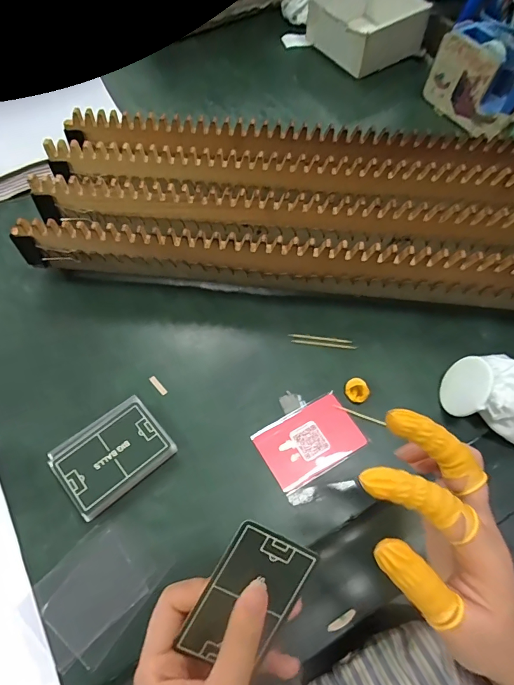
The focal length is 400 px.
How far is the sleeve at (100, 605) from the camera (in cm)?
29.7
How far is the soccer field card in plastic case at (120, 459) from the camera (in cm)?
33.6
